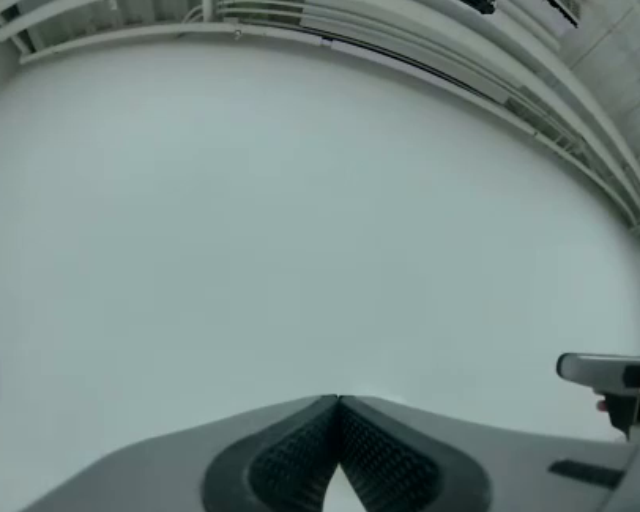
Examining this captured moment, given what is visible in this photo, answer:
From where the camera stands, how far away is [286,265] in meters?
0.544

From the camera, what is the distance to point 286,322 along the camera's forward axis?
49.5 centimetres

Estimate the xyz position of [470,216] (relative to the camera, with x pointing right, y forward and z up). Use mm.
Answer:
(521, 738, 145)

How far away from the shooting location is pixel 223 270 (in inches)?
20.12

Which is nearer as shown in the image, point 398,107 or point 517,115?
point 398,107

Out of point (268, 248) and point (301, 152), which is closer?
point (268, 248)

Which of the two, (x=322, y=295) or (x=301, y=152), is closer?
(x=322, y=295)

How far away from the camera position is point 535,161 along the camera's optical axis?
3.519ft

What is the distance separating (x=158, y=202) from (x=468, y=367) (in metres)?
0.924

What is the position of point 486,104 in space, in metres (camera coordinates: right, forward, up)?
(0.860, 0.988, 0.820)

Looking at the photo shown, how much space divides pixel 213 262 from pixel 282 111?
1.866 feet

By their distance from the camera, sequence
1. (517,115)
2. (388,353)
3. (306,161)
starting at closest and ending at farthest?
(388,353)
(306,161)
(517,115)

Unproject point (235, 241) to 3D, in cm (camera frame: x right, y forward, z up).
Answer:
(-19.7, 54.2, 3.4)

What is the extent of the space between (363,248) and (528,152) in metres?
1.397

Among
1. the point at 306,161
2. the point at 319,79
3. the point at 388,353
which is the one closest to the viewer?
the point at 388,353

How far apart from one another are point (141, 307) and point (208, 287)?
16.0 cm

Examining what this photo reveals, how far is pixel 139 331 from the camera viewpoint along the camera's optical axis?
425 mm

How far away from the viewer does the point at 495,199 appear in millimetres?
816

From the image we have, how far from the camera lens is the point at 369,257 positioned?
1.951ft

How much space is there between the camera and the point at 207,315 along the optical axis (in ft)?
1.536

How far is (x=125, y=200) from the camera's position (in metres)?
0.526

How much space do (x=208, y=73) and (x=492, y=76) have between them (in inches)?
54.12

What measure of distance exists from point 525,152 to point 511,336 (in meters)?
1.178
